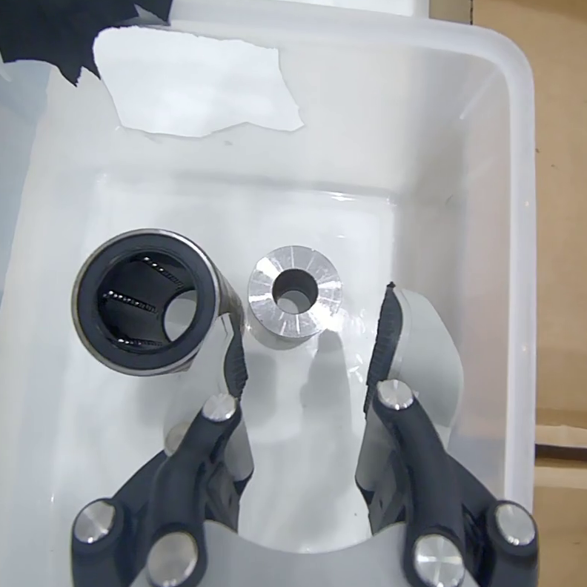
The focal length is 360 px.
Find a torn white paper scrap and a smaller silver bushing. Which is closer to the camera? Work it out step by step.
Torn white paper scrap: pixel (167, 82), depth ≈ 13.1 cm
Smaller silver bushing: pixel (295, 289), depth ≈ 15.6 cm
Depths: 13.1 < 15.6
Answer: torn white paper scrap
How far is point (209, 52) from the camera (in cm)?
11.7
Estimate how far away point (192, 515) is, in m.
0.064
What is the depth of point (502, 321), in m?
0.107
